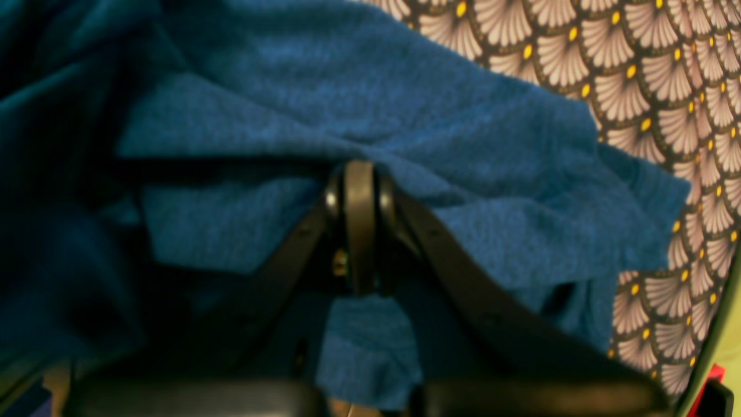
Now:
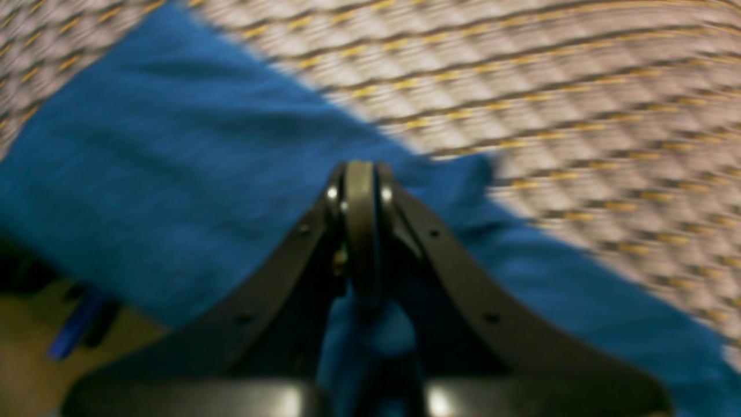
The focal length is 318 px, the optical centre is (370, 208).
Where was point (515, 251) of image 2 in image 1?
[294, 23]
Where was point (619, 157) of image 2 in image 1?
out of view
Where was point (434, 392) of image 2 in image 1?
on the gripper
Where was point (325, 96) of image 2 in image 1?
out of view
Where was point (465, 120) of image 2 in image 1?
out of view
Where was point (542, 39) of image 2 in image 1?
out of view
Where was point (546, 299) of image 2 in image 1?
[354, 92]
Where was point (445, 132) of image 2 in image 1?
out of view
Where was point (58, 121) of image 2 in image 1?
out of view
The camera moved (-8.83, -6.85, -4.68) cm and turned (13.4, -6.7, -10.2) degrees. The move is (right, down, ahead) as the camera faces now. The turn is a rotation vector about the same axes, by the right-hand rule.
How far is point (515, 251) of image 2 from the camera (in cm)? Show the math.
In image 1: (294, 23)
Lens distortion: small
Without the rotation = (294, 23) rotated by (-13.4, 6.7, 10.2) degrees = (362, 108)
Parallax in x = 362 - 515 = -153 px
Pixels from centre = 362 - 370 = -8 px
Depth = (focal length · move right - pixels from centre · move ahead) / parallax = (318 · (-8.83) - (-8) · (-4.68)) / (-153) = (-2807.94 - 37.44) / (-153) = -2845.38 / (-153) = 18.6 cm
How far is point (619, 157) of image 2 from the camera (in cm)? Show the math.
In image 1: out of view, so can't triangulate
Estimated depth ≈ 20.1 cm
